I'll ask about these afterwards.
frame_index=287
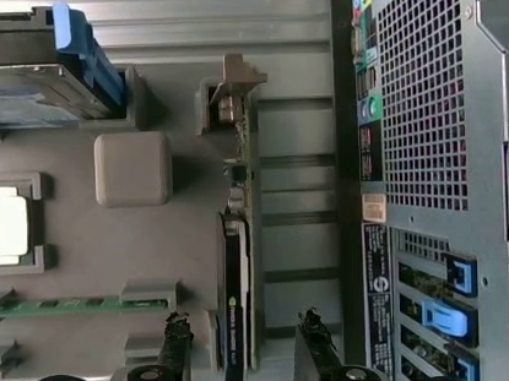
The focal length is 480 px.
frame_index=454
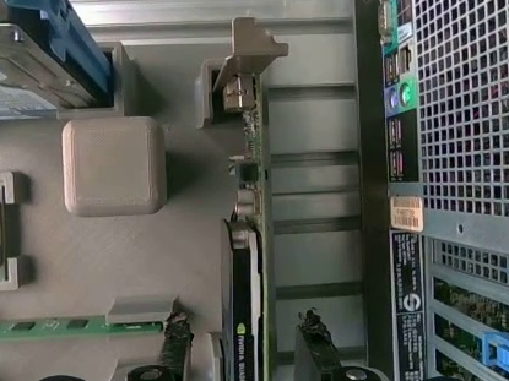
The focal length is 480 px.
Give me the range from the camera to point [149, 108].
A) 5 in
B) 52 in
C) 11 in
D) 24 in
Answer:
C)
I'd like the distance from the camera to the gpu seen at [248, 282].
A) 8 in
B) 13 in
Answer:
A)
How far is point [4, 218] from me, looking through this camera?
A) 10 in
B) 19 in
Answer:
A)
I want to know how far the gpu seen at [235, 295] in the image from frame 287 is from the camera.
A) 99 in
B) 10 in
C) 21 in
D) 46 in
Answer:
B)
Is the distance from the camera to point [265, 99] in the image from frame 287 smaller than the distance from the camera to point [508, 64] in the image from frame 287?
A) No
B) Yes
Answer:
A)
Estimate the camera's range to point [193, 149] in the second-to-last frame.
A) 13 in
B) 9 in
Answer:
A)
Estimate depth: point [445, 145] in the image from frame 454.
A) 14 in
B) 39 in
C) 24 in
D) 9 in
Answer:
D)
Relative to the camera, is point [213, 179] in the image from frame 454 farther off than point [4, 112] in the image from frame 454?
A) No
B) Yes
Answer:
B)
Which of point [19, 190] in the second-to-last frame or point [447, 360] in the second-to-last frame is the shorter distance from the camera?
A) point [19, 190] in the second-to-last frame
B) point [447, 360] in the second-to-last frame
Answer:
B)
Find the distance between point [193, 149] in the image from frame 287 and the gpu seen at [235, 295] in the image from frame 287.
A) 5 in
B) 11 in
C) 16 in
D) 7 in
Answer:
A)
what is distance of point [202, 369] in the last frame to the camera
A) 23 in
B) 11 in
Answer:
B)
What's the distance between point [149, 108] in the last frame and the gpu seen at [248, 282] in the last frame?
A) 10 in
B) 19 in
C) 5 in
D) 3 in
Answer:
C)
